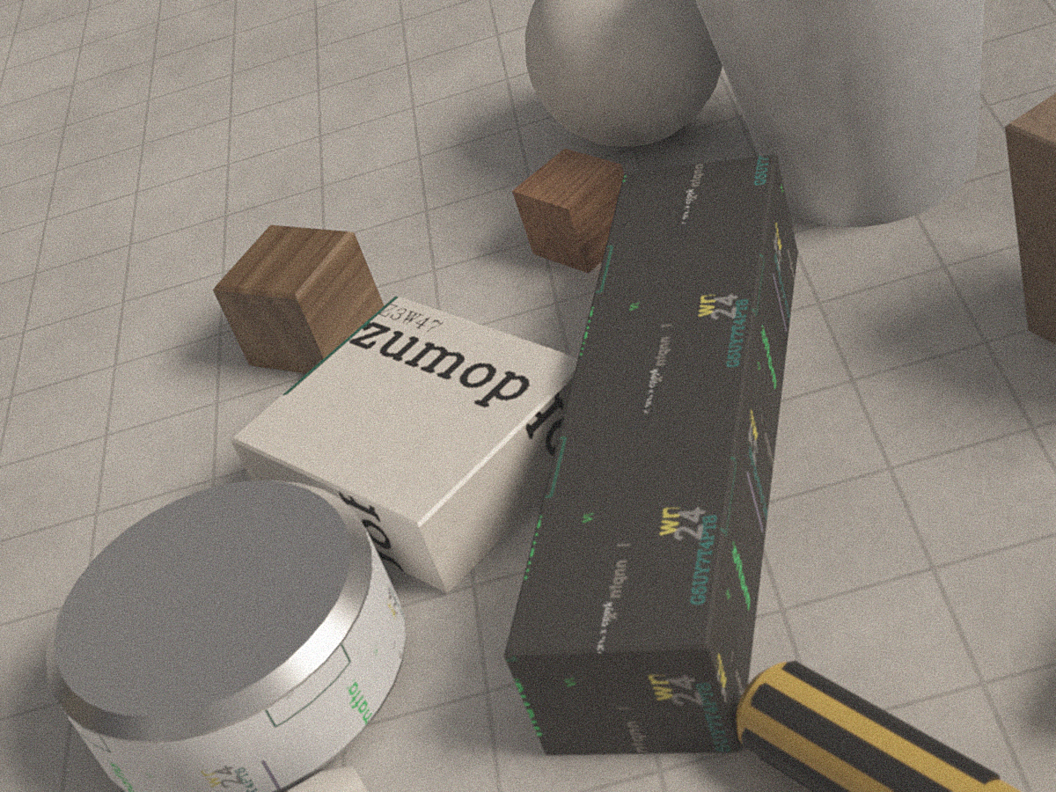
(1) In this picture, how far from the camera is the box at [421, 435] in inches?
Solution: Around 18.2 inches.
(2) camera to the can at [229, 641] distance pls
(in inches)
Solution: Around 16.1 inches.
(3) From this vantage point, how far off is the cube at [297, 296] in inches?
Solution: Around 20.4 inches.
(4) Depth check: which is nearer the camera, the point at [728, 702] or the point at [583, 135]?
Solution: The point at [728, 702].
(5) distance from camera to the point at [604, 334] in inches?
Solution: Around 17.9 inches.
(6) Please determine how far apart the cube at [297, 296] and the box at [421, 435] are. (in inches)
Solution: Around 3.1 inches.
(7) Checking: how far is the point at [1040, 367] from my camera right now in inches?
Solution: Around 17.9 inches.
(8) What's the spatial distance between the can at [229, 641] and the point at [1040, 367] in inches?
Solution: Around 8.7 inches.
